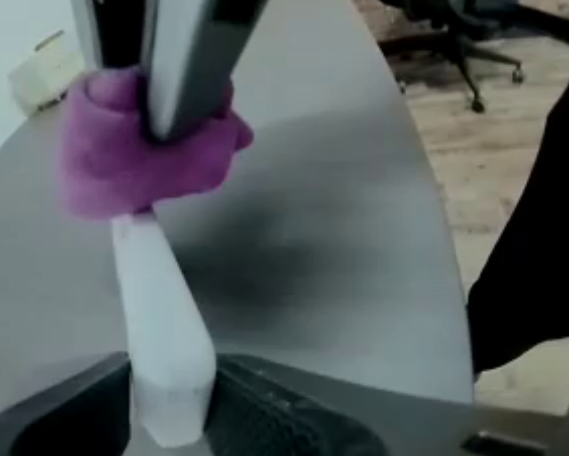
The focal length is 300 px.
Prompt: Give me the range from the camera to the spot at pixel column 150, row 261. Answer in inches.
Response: 4.1

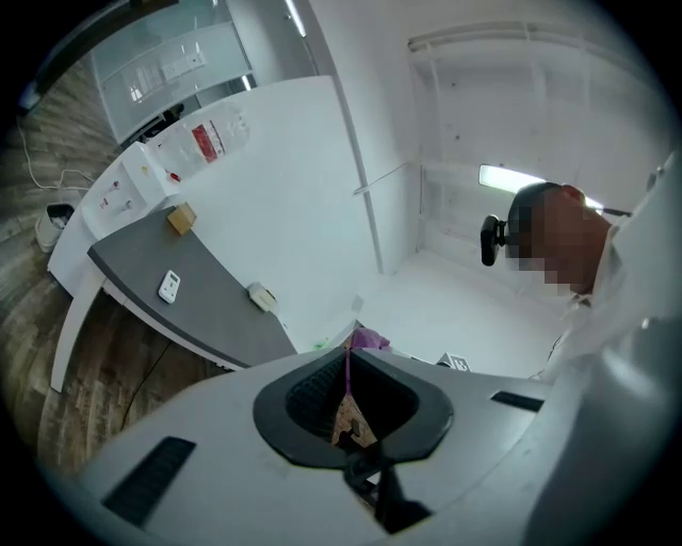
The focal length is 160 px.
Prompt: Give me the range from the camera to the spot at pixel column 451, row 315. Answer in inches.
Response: 70.6

